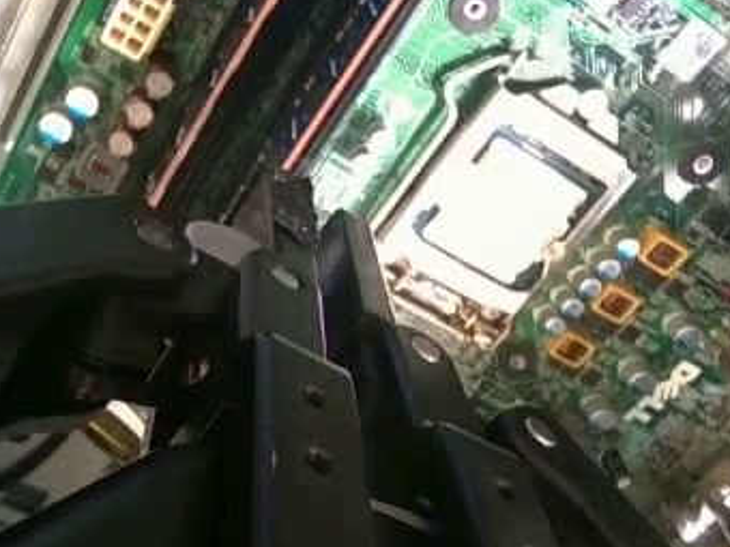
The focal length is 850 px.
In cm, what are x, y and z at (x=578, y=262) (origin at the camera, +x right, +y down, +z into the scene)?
(5.8, -0.3, 23.9)

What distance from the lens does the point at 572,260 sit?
0.238m

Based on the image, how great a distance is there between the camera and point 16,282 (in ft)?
0.279

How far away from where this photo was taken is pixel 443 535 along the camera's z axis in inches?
3.50

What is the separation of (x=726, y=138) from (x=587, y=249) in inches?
1.74

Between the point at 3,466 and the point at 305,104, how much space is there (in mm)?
173

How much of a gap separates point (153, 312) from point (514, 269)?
14.9 cm

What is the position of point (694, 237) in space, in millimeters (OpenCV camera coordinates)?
(89, -10, 242)

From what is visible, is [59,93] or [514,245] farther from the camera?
[514,245]

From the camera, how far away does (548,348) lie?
252 millimetres

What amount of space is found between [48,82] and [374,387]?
0.436 feet

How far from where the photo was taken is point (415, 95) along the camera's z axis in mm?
213

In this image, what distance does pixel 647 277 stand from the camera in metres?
0.246

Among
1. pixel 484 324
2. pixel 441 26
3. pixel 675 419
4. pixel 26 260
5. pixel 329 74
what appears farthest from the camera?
pixel 675 419

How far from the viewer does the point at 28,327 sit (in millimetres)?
89

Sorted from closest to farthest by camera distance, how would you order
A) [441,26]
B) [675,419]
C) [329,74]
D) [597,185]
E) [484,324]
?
1. [329,74]
2. [441,26]
3. [597,185]
4. [484,324]
5. [675,419]

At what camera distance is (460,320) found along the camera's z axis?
247 mm

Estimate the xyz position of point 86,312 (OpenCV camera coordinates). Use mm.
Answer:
(-33, 5, 97)

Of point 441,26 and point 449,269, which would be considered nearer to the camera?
point 441,26

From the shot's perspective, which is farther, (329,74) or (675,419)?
(675,419)

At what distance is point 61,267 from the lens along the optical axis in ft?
0.300

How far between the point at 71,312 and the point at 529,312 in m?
0.173

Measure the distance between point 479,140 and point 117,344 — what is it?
0.446ft
